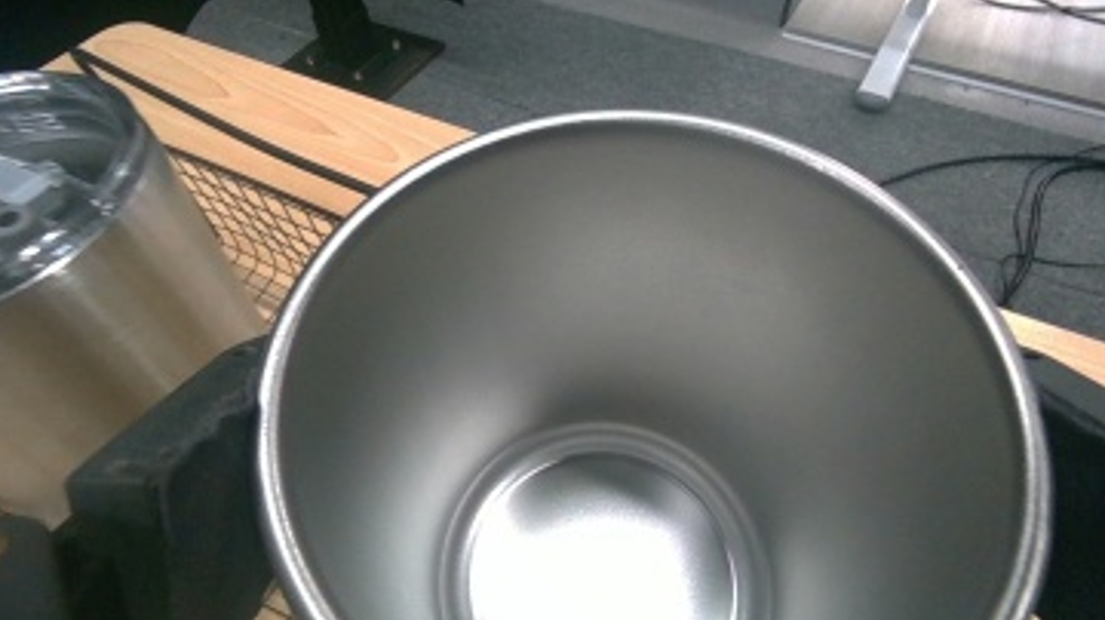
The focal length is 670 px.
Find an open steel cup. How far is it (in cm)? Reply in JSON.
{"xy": [652, 412], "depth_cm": 11.3}
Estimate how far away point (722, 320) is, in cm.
9.8
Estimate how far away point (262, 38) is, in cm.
157.6
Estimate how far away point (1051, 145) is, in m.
1.335
